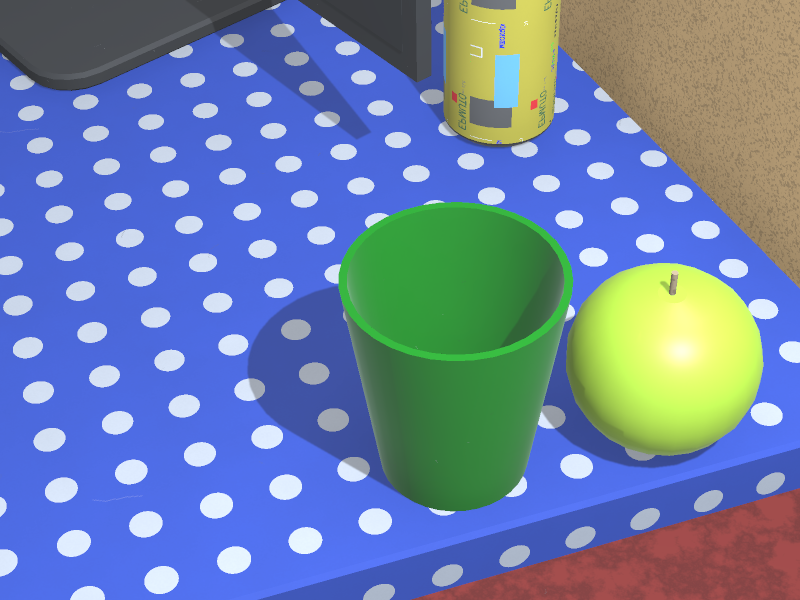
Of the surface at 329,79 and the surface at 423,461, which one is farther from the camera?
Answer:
the surface at 329,79
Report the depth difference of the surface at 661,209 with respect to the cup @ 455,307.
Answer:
4.5 inches
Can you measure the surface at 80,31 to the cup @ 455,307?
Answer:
12.2 inches
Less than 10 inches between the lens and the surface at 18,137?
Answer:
no
